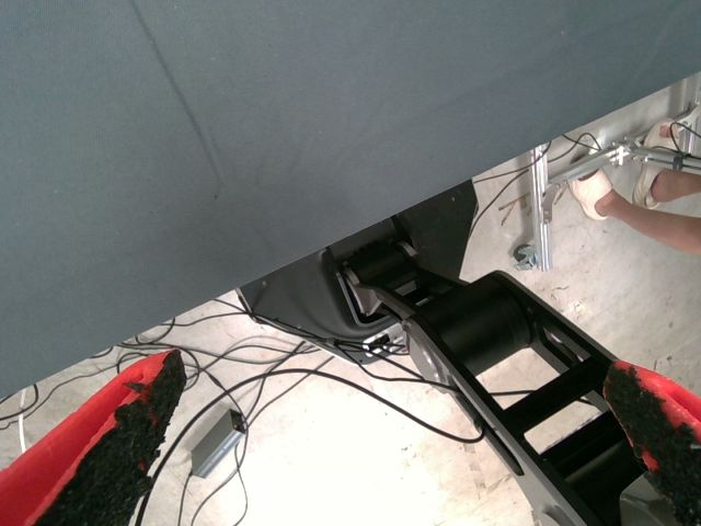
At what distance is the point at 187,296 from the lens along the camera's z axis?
11.64 inches

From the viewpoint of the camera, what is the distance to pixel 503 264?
1543mm

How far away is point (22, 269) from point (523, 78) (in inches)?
14.47

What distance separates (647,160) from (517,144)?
4.416 feet

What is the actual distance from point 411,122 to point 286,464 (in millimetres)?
1433

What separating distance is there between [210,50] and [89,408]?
0.746ft

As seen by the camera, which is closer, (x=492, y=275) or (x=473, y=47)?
(x=473, y=47)

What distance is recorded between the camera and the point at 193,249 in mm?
284

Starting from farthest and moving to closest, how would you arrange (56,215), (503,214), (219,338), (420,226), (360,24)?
1. (503,214)
2. (219,338)
3. (420,226)
4. (360,24)
5. (56,215)

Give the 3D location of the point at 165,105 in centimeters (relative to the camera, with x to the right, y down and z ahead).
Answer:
(-11.0, -9.4, 24.4)

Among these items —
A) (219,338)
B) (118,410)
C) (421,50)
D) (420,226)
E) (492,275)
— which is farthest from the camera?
(219,338)

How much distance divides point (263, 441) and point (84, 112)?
1.346 metres

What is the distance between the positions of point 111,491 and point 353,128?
0.865 ft

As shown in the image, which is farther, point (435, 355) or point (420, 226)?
point (420, 226)

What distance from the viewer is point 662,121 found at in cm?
142.8

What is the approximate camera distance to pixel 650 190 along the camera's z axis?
1.441 m

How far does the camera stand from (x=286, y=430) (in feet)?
4.641

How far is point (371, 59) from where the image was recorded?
28.0 centimetres

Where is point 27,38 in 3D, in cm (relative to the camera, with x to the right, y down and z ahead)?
(-16.3, -11.4, 21.0)

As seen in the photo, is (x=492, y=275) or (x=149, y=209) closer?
(x=149, y=209)

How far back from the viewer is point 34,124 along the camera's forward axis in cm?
22.4

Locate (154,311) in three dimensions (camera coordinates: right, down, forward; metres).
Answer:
(-0.139, 0.029, 0.292)

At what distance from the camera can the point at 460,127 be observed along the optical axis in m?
0.327
